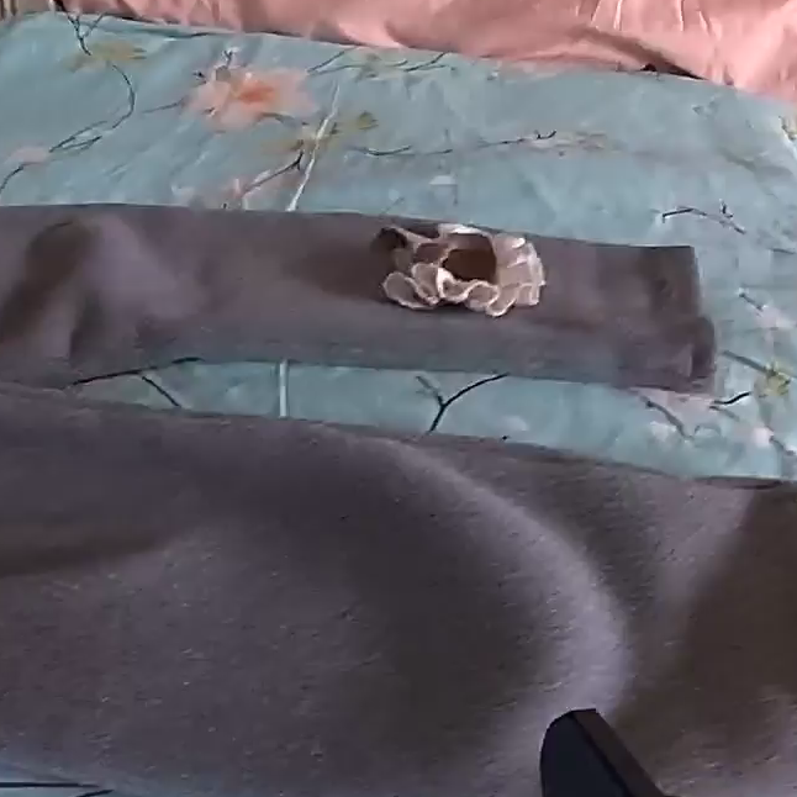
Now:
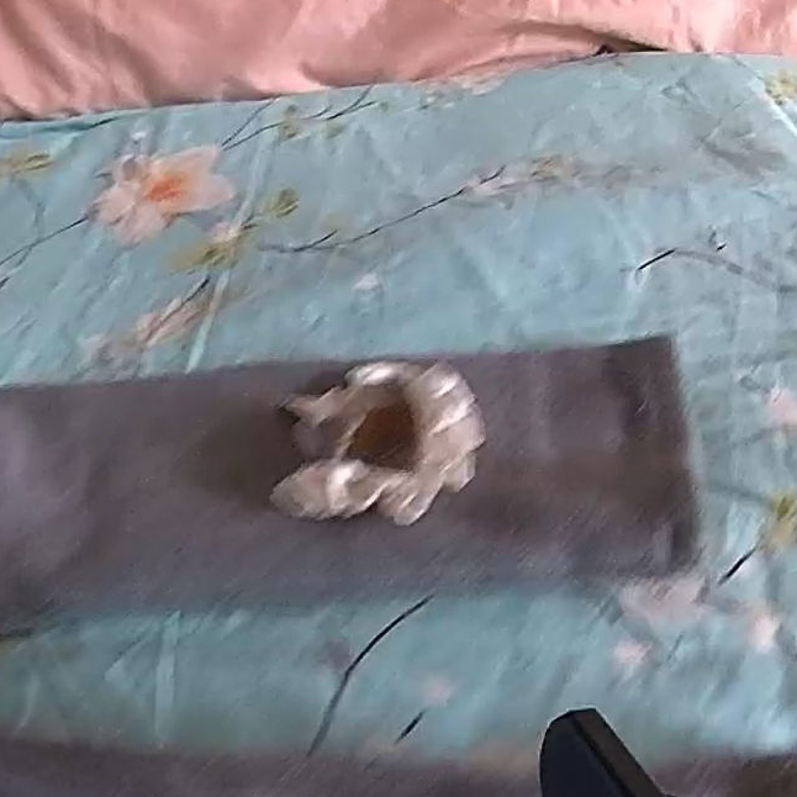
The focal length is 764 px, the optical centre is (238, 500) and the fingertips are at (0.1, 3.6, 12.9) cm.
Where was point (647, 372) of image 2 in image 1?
[673, 268]
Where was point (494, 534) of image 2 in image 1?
[558, 332]
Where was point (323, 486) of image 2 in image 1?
[431, 277]
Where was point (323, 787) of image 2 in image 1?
[448, 447]
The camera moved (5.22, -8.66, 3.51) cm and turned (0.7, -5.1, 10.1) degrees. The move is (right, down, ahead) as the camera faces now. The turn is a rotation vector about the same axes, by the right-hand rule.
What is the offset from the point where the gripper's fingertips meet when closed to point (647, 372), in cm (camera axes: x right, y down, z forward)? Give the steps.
Same point in image 1: (673, 268)
Lens distortion: too large to triangulate
Estimated depth: about 22.6 cm
Right of the camera: about 13.7 cm
Down from the camera: about -4.3 cm
Offset = (right, down, depth) - fingertips = (13.7, -4.3, 22.6) - (0.1, 3.6, 12.9) = (13.6, -7.9, 9.7) cm
Between the fingers? no
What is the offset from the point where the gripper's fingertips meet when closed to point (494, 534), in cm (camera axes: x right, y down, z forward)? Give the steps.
Same point in image 1: (558, 332)
Lens distortion: too large to triangulate
Estimated depth: about 20.4 cm
Right of the camera: about 7.1 cm
Down from the camera: about 0.9 cm
Offset = (right, down, depth) - fingertips = (7.1, 0.9, 20.4) - (0.1, 3.6, 12.9) = (7.0, -2.7, 7.5) cm
Between the fingers? no
